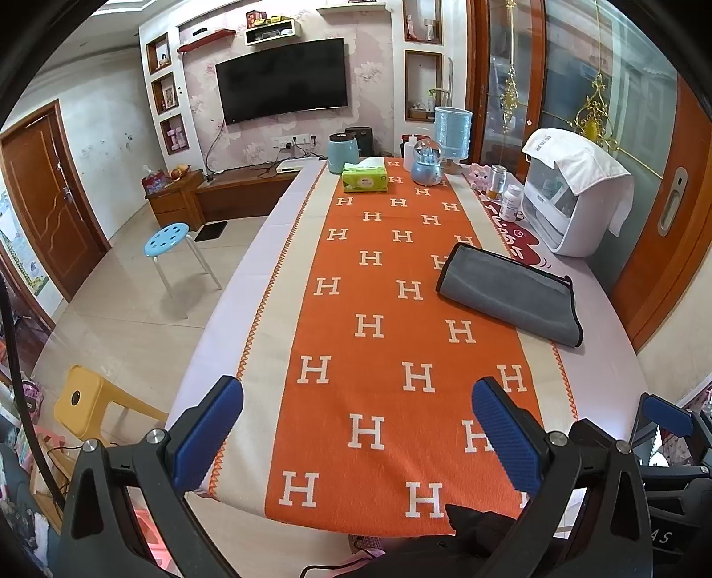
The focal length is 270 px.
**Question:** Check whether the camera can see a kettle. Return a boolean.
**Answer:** true

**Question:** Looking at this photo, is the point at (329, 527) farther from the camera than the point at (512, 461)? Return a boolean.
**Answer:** true

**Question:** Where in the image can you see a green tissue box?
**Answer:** (365, 177)

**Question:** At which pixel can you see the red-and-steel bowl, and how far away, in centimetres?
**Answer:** no red-and-steel bowl visible

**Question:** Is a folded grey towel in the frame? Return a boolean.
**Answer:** true

